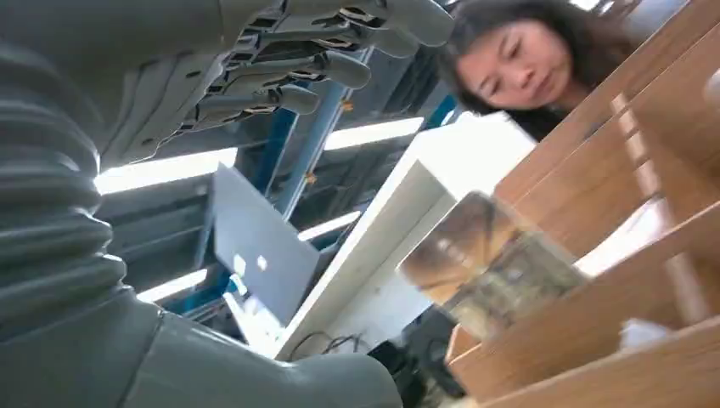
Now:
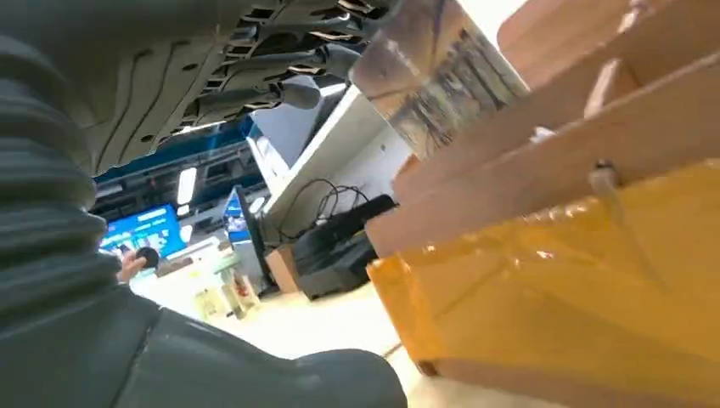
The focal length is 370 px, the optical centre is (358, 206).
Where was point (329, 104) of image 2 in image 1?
[324, 259]
